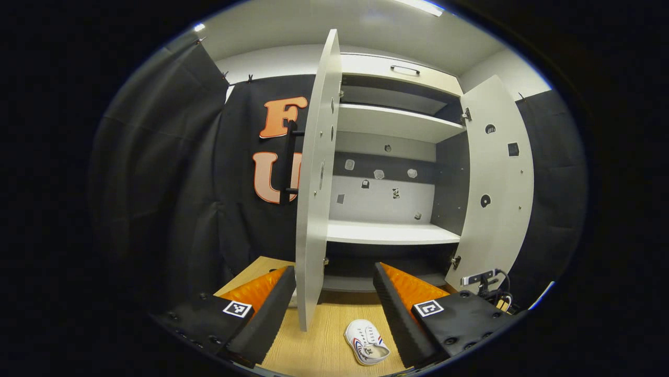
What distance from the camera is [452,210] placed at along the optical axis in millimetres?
476

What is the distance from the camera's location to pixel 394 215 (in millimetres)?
638

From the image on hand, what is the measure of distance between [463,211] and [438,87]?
0.509 m

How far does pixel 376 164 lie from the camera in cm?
63.5

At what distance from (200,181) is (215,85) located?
27.09 inches

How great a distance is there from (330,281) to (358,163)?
493mm

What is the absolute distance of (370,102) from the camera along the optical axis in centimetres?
63.7

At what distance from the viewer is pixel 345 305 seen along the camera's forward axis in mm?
464

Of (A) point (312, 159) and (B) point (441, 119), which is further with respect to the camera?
(B) point (441, 119)

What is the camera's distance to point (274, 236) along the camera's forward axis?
30.67 inches

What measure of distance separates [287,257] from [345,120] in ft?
2.511

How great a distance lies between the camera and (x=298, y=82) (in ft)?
2.499

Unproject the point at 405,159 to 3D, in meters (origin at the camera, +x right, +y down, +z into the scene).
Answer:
(0.291, -0.144, 0.626)

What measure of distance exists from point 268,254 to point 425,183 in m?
0.860

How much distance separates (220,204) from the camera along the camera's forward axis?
2.340ft

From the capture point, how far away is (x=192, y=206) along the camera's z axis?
56.3cm

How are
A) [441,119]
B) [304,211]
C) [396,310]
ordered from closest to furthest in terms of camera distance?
[396,310], [304,211], [441,119]

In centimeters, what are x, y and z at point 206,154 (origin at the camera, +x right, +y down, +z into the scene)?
(-65.9, -21.0, 65.7)

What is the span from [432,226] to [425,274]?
21.7 cm

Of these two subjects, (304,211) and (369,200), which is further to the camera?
(369,200)

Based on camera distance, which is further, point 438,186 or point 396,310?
point 438,186

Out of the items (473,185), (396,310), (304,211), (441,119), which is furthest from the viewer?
(441,119)

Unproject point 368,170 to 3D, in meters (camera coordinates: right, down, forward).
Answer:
(0.132, -0.087, 0.638)
